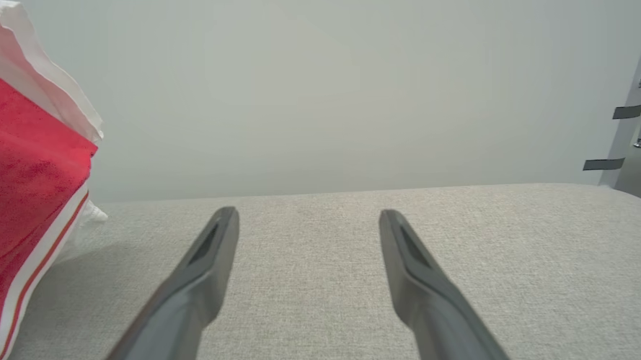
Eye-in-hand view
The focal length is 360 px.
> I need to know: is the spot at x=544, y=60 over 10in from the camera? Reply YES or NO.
YES
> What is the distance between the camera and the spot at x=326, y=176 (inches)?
around 26.6in
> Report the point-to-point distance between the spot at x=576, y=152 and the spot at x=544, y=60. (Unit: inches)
around 7.0in
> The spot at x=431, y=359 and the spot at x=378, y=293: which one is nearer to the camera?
the spot at x=431, y=359
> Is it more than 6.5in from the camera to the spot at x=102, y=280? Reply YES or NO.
YES
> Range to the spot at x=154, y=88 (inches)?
around 24.1in
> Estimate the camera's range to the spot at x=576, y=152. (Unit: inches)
around 24.6in
